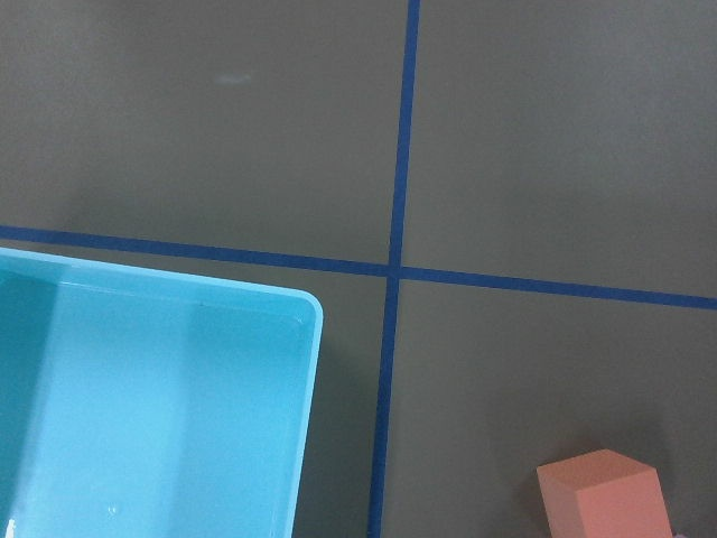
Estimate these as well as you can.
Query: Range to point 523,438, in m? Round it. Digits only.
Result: 0.41
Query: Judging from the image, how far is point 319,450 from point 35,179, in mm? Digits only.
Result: 301
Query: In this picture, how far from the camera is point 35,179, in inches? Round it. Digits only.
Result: 16
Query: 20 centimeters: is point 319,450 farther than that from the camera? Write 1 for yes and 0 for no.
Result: 1
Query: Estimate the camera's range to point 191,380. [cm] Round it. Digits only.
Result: 39
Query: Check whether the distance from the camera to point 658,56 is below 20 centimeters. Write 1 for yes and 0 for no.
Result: 0
